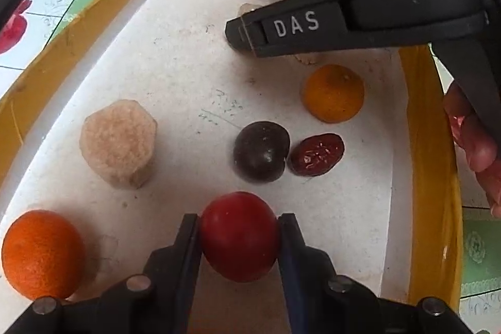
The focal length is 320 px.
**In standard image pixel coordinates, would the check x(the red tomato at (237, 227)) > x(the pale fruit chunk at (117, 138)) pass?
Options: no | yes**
yes

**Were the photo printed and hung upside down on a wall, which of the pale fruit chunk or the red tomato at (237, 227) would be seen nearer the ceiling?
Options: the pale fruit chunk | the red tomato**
the red tomato

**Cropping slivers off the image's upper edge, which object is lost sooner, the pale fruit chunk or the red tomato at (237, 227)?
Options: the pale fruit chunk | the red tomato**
the pale fruit chunk

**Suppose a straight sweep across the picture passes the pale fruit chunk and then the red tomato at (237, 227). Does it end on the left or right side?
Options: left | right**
right

